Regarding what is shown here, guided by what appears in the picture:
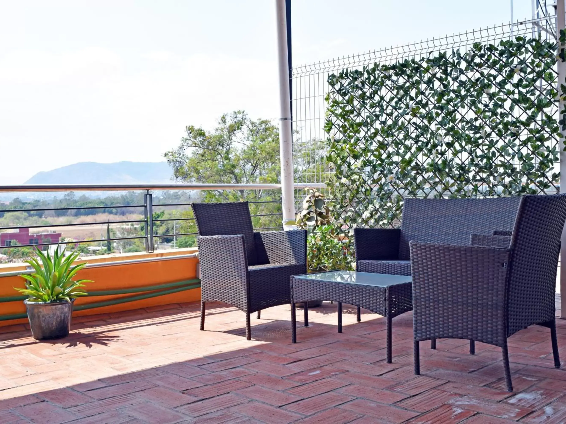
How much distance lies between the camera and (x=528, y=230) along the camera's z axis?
8.44 feet

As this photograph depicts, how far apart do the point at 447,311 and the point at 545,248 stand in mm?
556

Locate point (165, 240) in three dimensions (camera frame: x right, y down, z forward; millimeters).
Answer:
(-3627, 874, 18569)

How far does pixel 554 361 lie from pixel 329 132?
286 centimetres

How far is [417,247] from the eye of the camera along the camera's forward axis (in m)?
2.71

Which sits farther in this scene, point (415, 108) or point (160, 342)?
point (415, 108)

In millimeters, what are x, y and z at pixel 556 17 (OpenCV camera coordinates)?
(1804, -1284, 3947)

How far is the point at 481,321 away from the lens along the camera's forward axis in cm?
255

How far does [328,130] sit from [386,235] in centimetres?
142

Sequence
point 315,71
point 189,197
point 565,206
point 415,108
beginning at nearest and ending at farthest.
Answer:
point 565,206
point 415,108
point 315,71
point 189,197

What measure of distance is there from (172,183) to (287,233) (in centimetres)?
139

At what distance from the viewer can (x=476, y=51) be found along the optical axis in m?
4.14

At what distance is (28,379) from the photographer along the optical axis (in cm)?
285

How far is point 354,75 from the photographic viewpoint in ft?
16.2

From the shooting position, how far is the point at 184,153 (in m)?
21.2

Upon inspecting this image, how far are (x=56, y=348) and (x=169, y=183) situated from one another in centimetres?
183

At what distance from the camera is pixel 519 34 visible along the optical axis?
400cm

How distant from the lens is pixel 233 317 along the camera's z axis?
4.29 meters

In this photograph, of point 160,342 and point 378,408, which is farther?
point 160,342

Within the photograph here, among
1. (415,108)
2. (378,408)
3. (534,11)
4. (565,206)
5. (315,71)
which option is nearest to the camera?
(378,408)

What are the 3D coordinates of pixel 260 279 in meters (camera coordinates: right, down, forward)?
(-0.13, 0.41, 3.62)

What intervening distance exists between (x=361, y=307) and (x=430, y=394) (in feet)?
4.69
